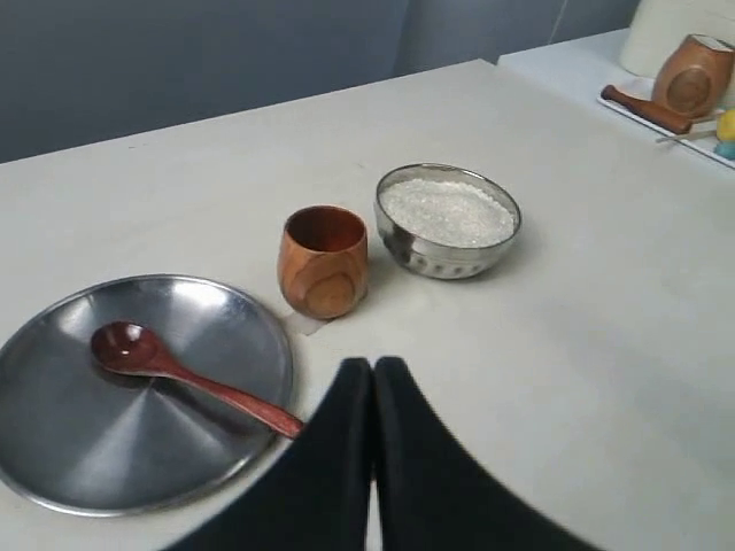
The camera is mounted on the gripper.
In the wrist camera frame, the gripper points at the plate at (98, 444) by going down.
In the photo, the cup at (323, 257) is found to the left of the gripper.
The remaining forward travel before the fingers are even with the plate at (98, 444) is 0.195 meters.
Centering the tool tip on the spoon calls for a sideways translation of 0.173 meters to the left.
The approach depth from the fingertips to the spoon is about 0.262 meters.
